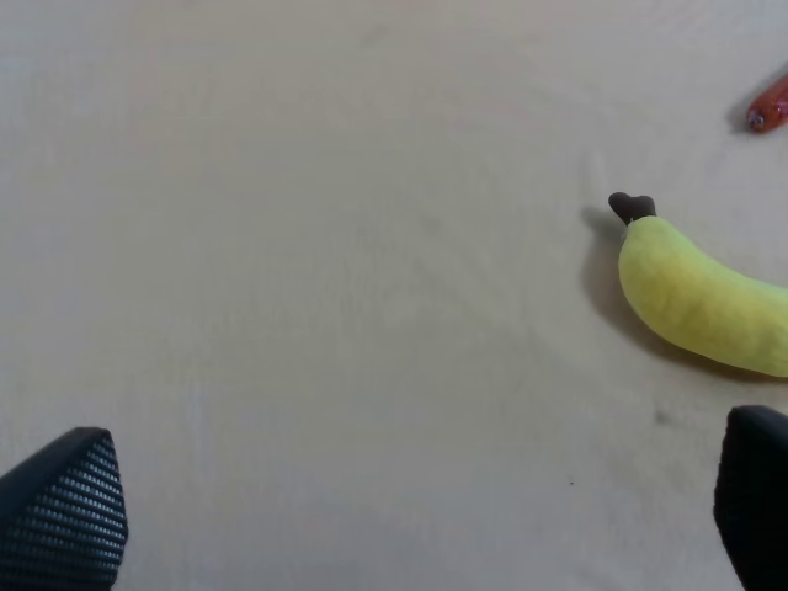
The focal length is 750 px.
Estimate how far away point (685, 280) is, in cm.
39.8
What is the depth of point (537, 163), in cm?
50.4
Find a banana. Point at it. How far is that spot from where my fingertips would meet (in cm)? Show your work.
Where the fingertips would meet: pixel (420, 471), depth: about 12.0 cm
Banana: pixel (702, 296), depth: about 39.3 cm
Forward = object depth - fingertip depth = 39.3 - 12.0 = 27.3 cm
Right of the fingertips: about 15.5 cm
Down from the fingertips: about -2.8 cm
Distance = sqrt(forward^2 + right^2 + down^2) = sqrt(27.3^2 + 15.5^2 + (-2.8)^2) = 31.5 cm
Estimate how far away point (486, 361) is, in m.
0.414
